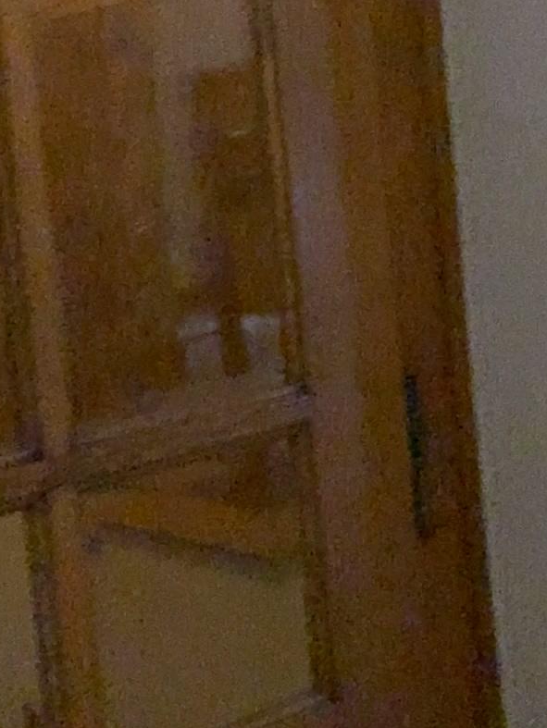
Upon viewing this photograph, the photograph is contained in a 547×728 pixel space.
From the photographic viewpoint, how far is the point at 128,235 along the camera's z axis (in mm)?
3250

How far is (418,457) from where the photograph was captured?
1943mm

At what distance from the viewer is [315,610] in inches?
71.9

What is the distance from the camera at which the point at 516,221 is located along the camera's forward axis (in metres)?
1.87

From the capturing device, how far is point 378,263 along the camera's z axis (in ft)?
6.08

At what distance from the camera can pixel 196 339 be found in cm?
314

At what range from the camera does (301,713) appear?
1824 millimetres

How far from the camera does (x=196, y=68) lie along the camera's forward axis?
3000 mm

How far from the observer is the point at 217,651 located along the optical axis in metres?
3.30
